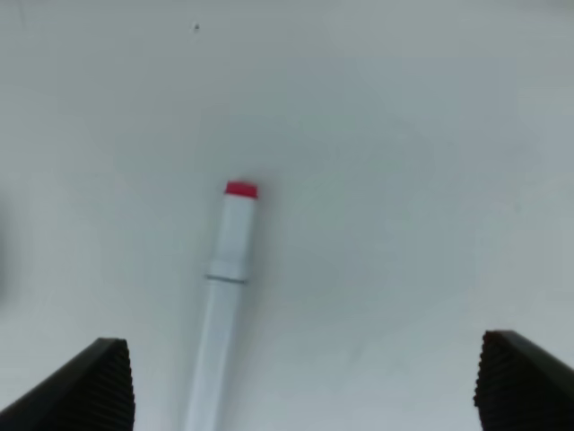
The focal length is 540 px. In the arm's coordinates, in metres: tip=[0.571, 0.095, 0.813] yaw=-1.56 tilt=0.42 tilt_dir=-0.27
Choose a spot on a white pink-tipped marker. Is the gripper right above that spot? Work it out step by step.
White pink-tipped marker: pixel (229, 286)
Where the gripper would land: (272, 296)
Error right in the picture ≈ -0.016 m
Error up in the picture ≈ 0.006 m
Picture right, in the arm's axes = (cos(yaw), sin(yaw)) = (cos(-1.56), sin(-1.56)) = (0.011, -1.000)
Picture up, in the arm's axes = (-sin(yaw), cos(yaw)) = (1.000, 0.011)
Move = error right · picture right + error up · picture up = -0.016 · (0.011, -1.000) + 0.006 · (1.000, 0.011) = (0.006, 0.016) m
Goal = tip + move = (0.571, 0.095) + (0.006, 0.016) = (0.577, 0.111) m
Length of the move = √(0.006² + 0.016²) = 0.017 m
Lined up (within 0.02 m)? 0.017 < 0.02, so yes
